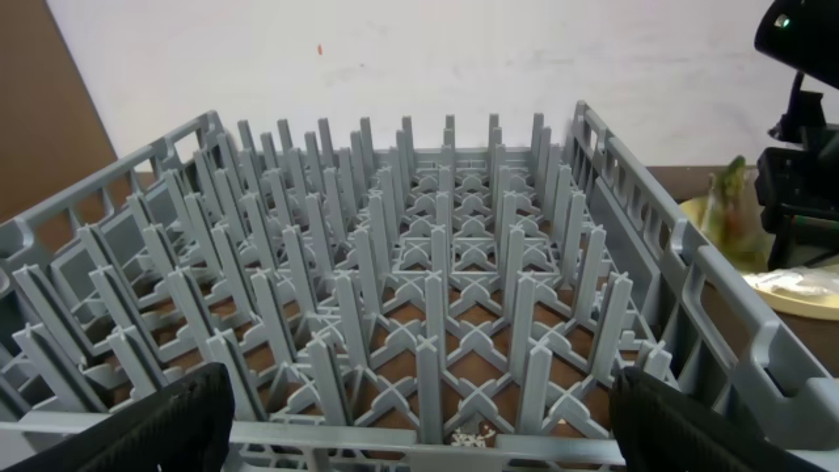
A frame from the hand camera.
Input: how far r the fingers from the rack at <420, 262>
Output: 295 mm.
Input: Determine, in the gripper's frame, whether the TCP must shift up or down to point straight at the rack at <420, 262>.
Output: Down.
